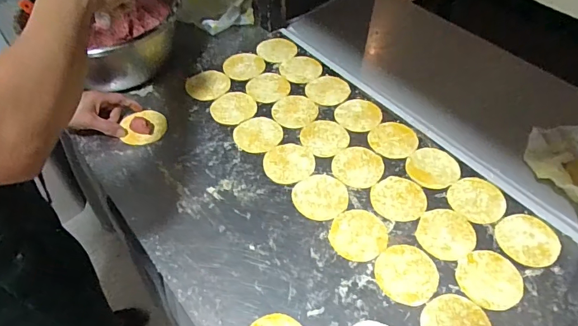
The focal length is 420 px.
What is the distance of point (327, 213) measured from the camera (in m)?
0.63

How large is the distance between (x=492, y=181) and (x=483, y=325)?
0.794ft

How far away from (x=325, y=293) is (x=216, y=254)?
160mm

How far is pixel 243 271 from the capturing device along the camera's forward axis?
0.57 metres

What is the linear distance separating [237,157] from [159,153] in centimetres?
13.3

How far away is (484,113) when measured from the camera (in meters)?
0.77

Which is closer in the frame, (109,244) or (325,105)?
(325,105)

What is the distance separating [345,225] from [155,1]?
55.6 cm

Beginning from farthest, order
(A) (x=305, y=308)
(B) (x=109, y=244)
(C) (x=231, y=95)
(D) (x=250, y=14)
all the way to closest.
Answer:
1. (B) (x=109, y=244)
2. (D) (x=250, y=14)
3. (C) (x=231, y=95)
4. (A) (x=305, y=308)

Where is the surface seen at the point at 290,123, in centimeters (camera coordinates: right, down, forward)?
(0.4, -7.1, 74.7)

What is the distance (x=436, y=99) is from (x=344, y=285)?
0.44m

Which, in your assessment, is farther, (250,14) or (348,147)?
(250,14)

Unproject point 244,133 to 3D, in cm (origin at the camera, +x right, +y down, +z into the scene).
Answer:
(-7.9, -5.1, 73.0)

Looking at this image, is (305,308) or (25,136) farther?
(305,308)

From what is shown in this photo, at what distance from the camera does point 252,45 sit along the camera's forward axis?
35.90 inches

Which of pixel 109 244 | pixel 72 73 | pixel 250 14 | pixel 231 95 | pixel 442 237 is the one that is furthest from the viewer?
pixel 109 244

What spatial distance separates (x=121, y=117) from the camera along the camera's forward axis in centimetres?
73.9

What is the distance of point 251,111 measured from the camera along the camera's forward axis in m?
0.76

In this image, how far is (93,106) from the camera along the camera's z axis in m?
0.68

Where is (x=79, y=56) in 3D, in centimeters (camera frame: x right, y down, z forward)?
(-22.3, -11.3, 44.4)

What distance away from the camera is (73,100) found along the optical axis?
1.397 feet

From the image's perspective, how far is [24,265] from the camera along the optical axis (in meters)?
0.56
